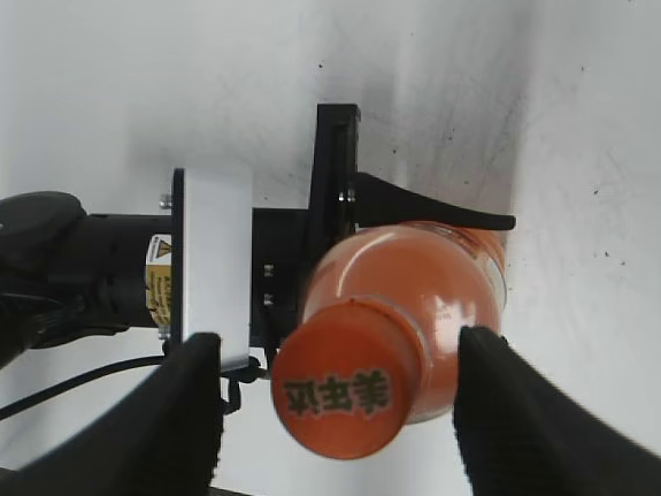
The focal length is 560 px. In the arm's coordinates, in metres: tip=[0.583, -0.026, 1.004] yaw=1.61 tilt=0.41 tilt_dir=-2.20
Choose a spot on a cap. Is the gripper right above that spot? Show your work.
Cap: pixel (345, 395)
Spot straight below the gripper: (339, 373)
Error right in the image ~ 0.004 m
Error up in the image ~ 0.000 m
Image right, in the arm's axes = (cos(yaw), sin(yaw)) = (cos(1.61), sin(1.61)) = (-0.039, 0.999)
Image up, in the arm's axes = (-sin(yaw), cos(yaw)) = (-0.999, -0.039)
Move = error right * image right + error up * image up = 0.004 * (-0.039, 0.999) + 0.000 * (-0.999, -0.039) = (0.000, 0.004) m
New position = tip + move = (0.583, -0.026) + (0.000, 0.004) = (0.583, -0.022) m
Distance to move = sqrt(0.000**2 + 0.004**2) = 0.004 m
Lined up (within 0.02 m)? 0.004 < 0.02, so yes
